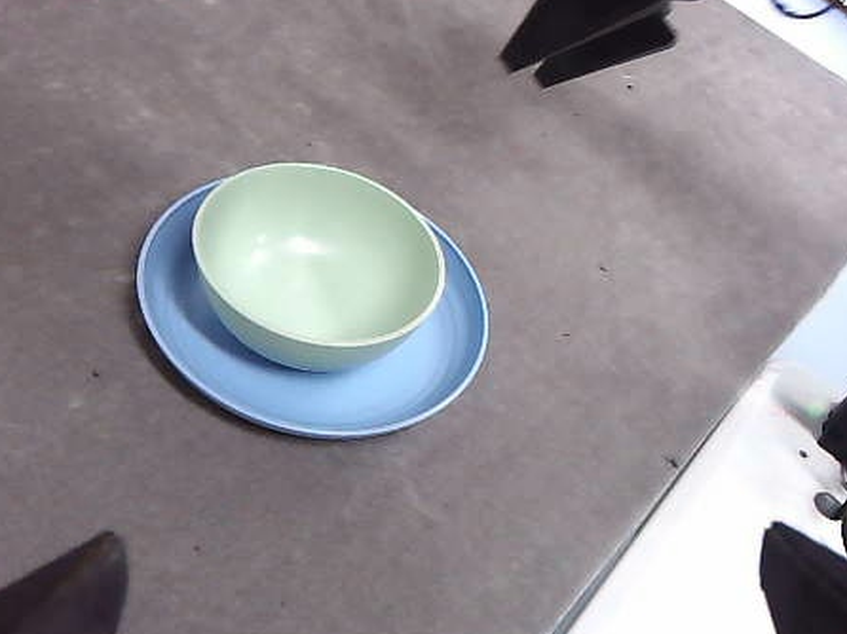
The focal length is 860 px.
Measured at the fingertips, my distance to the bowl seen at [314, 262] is 416 millimetres.
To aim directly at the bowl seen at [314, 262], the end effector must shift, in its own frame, down.
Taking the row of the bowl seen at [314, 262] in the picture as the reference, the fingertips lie below it.
